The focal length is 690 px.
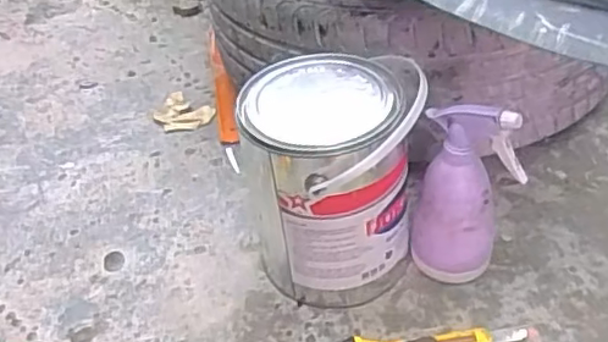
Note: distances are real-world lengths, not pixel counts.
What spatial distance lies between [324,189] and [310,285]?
14.0 centimetres

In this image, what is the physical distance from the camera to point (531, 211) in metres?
0.806

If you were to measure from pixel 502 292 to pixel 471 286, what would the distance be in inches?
1.21

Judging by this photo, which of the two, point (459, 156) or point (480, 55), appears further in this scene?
point (480, 55)

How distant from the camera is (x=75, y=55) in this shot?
3.868 feet

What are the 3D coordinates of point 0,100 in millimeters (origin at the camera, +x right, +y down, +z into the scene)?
(-488, -113, 1097)

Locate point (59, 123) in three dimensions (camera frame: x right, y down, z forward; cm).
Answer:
(-37.2, -7.2, 104.1)

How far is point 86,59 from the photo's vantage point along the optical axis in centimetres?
116.5

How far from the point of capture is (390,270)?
0.730 meters

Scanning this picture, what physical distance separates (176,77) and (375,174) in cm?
57.2

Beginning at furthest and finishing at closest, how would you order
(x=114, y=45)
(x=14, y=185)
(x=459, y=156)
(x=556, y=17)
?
(x=114, y=45) > (x=14, y=185) > (x=459, y=156) > (x=556, y=17)

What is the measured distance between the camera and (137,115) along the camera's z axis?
102.7 centimetres

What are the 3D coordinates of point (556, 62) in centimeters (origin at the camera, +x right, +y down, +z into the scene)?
(28.9, -12.5, 78.8)

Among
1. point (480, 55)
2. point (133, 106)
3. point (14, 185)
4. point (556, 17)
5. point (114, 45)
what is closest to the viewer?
point (556, 17)

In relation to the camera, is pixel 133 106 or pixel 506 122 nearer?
pixel 506 122

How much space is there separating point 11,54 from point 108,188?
462mm

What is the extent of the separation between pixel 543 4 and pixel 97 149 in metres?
0.646

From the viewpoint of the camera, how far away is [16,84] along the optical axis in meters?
1.136

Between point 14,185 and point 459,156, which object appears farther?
point 14,185

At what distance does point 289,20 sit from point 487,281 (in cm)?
35.8

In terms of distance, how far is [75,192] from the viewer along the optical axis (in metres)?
0.904

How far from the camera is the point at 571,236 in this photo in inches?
30.45

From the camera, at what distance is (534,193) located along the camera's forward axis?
82.8cm
